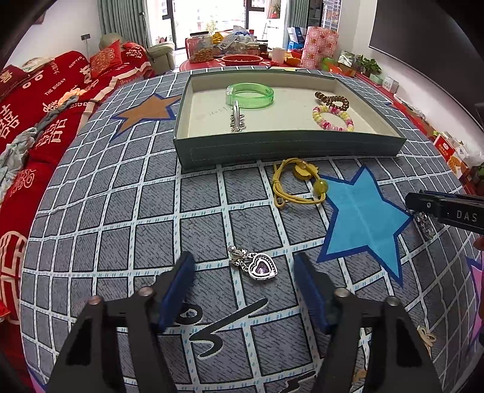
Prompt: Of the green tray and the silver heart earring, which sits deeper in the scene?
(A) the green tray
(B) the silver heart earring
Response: A

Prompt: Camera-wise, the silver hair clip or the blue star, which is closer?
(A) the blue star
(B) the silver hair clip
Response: A

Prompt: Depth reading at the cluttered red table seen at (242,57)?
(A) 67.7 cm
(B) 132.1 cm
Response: A

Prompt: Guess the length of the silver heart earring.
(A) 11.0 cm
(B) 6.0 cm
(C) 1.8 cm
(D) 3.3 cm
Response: D

